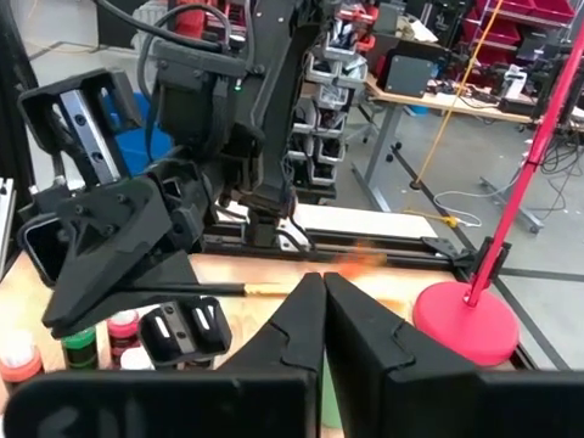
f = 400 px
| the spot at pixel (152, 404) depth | 3.5 centimeters |
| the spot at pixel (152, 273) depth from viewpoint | 20.3 centimeters |
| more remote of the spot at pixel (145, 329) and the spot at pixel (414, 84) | the spot at pixel (414, 84) |
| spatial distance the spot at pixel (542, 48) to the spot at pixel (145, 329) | 534.2 centimeters |
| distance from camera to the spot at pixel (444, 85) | 227.5 centimeters |
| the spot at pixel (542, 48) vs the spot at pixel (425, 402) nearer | the spot at pixel (425, 402) |
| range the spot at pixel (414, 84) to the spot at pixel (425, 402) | 223.6 centimeters |
